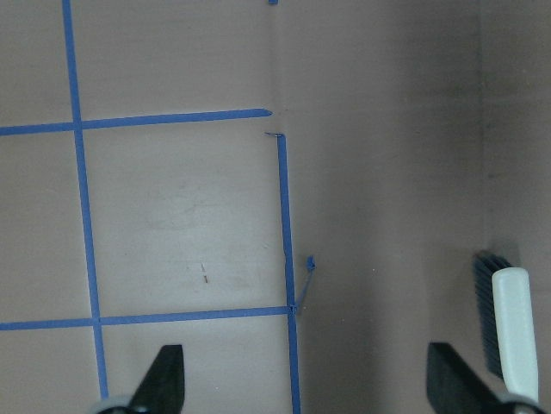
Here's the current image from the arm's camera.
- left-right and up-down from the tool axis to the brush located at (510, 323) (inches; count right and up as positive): 9.3, -3.8
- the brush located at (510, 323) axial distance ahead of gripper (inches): 10.3
